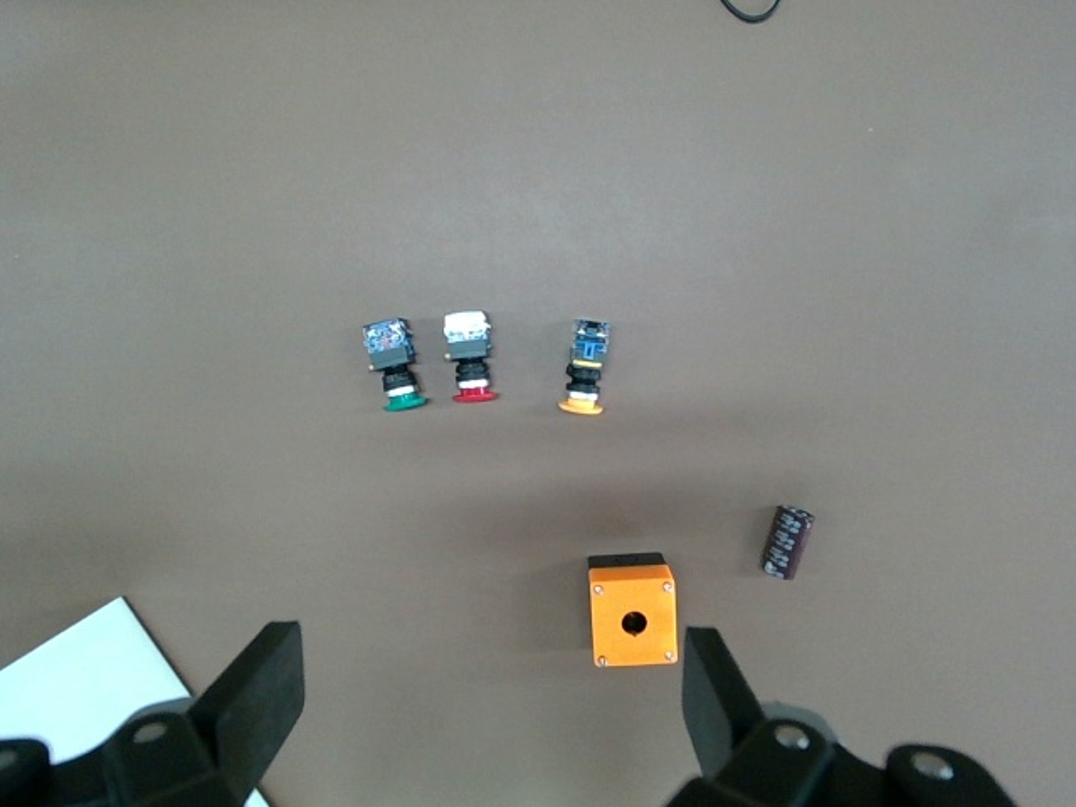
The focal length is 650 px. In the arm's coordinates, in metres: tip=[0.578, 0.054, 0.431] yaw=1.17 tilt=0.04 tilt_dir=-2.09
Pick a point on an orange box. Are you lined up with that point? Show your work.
Orange box: pixel (632, 587)
Where the gripper would land: (543, 418)
Gap right in the picture ≈ 0.075 m
Gap up in the picture ≈ -0.140 m
Picture right, in the arm's axes = (cos(yaw), sin(yaw)) = (cos(1.17), sin(1.17)) = (0.390, 0.921)
Picture up, in the arm's axes = (-sin(yaw), cos(yaw)) = (-0.921, 0.390)
Move = gap right × picture right + gap up × picture up = 0.075 × (0.390, 0.921) + (-0.140) × (-0.921, 0.390) = (0.158, 0.014) m
Target = tip + move = (0.578, 0.054) + (0.158, 0.014) = (0.736, 0.068) m
Length of the move = √(0.158² + 0.014²) = 0.159 m
Lined up (within 0.02 m)? 0.159 ≥ 0.02, so no
